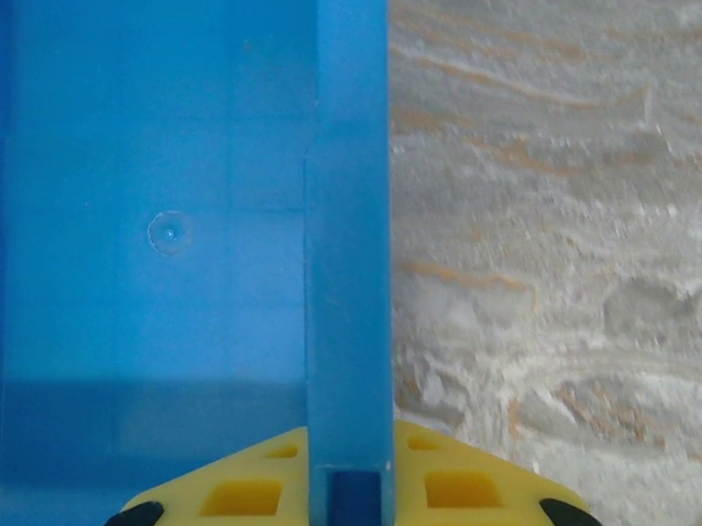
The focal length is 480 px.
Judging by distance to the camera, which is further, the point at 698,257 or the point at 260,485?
the point at 698,257

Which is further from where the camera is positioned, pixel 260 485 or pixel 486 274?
pixel 486 274

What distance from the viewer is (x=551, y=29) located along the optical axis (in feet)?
0.57

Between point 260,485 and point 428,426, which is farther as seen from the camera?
point 428,426

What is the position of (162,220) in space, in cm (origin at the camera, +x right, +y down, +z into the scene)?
(-6.6, -1.5, 16.7)

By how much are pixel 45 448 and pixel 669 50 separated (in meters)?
0.26

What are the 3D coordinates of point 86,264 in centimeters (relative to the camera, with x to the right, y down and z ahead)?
(-9.4, 0.1, 16.7)

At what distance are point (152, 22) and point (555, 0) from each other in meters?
0.15

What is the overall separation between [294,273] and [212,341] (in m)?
0.04

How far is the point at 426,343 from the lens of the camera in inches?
6.65

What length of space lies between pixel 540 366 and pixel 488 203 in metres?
0.06

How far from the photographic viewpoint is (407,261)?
0.560 feet

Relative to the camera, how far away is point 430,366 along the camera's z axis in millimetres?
168

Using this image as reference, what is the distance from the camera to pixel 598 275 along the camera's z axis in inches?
6.59

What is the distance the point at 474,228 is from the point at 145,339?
12.2 cm

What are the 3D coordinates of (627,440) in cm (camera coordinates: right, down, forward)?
(9.5, 6.1, 16.4)

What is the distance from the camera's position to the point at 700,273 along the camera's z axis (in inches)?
6.52

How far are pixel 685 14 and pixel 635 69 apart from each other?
2.6cm

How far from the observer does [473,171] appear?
6.74 inches

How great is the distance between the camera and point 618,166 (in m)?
0.17

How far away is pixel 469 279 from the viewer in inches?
6.67
